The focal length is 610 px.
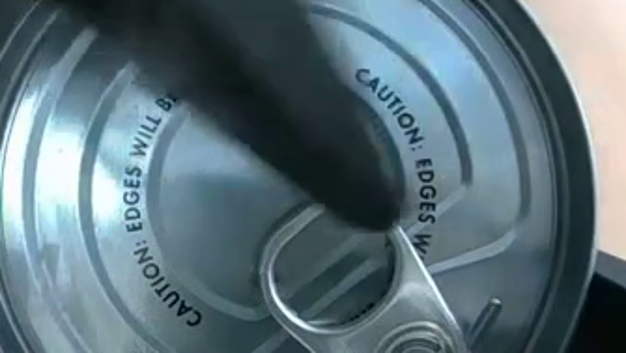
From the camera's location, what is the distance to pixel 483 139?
0.092 m

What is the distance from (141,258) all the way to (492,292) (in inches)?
1.99

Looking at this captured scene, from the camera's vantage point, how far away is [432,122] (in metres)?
0.091

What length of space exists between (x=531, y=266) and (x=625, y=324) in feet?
0.044

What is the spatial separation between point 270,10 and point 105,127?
3.6 cm

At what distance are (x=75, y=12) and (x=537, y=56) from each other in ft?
0.210

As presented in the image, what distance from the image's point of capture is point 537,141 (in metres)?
0.092

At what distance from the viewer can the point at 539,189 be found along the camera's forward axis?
9.2 cm

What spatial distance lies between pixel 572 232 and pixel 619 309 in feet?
0.038

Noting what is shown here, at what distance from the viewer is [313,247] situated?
3.48 inches

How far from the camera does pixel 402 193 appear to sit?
0.297 ft

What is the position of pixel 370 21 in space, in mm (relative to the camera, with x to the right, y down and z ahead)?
(8, -22, 90)

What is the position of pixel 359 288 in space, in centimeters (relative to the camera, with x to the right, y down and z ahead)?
(0.6, 1.6, 8.9)

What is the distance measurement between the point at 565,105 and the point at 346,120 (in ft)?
0.116

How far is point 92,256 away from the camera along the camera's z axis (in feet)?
0.282

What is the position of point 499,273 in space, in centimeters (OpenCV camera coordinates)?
(2.6, 1.4, 9.2)

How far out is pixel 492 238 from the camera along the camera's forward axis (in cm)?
9.2

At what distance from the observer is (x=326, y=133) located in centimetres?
7.2
